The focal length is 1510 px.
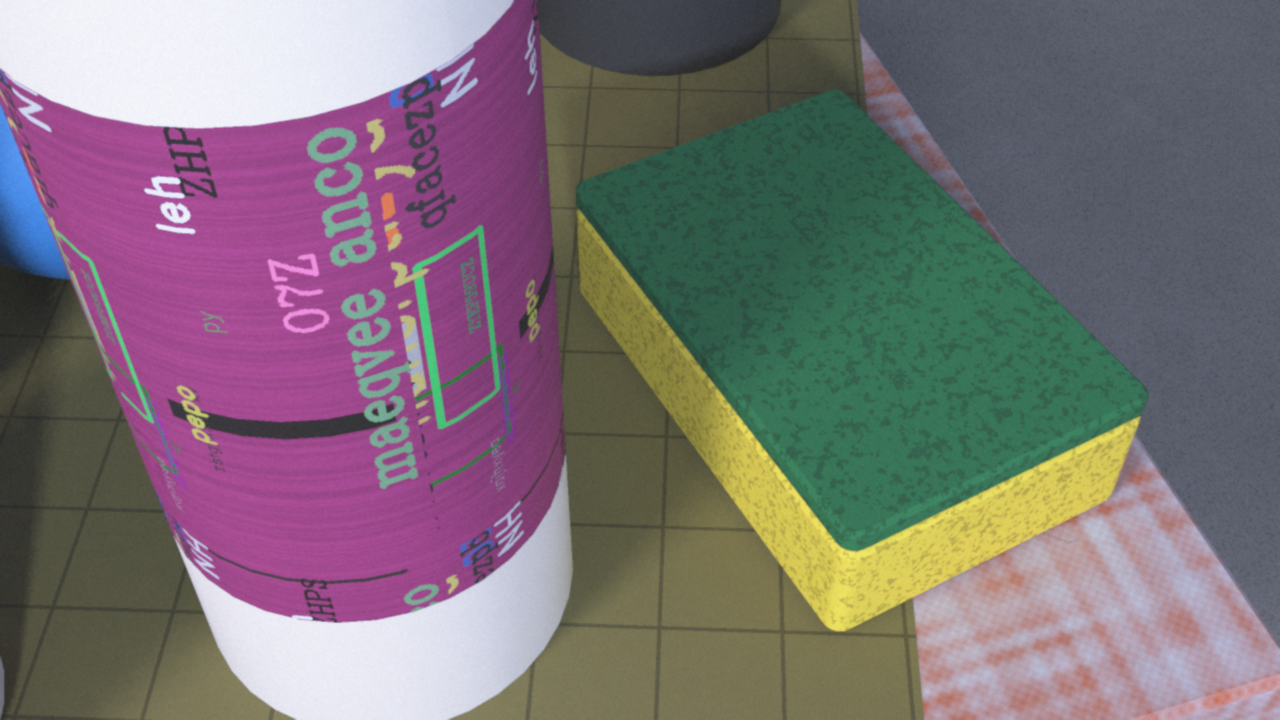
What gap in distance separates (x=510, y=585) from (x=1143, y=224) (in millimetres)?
1136

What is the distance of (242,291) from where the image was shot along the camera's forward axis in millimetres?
202

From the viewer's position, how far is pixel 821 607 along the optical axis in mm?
305

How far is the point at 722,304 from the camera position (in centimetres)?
32.1

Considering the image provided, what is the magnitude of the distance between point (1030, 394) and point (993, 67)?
3.977 feet

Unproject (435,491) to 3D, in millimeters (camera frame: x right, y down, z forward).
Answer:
(-33, 21, 243)

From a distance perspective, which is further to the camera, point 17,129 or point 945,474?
point 945,474

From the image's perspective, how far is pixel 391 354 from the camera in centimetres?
21.7

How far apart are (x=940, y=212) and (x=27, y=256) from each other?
0.21m

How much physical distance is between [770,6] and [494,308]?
236mm

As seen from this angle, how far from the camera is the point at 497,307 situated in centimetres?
22.7

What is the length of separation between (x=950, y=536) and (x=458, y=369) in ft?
0.39

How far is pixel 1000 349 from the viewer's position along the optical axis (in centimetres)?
31.2

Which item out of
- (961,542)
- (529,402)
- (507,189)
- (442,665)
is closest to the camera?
(507,189)

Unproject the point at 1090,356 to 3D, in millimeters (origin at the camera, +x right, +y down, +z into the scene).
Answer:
(92, -1, 311)

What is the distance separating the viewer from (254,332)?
0.21 meters

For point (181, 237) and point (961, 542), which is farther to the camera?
point (961, 542)

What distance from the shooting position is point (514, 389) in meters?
0.24

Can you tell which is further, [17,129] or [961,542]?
[961,542]

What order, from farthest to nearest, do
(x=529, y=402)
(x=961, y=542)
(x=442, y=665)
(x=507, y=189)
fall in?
1. (x=961, y=542)
2. (x=442, y=665)
3. (x=529, y=402)
4. (x=507, y=189)

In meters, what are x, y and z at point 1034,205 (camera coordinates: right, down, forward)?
(0.345, -0.135, 1.322)

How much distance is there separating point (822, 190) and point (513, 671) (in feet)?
0.42

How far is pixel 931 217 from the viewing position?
1.111 ft
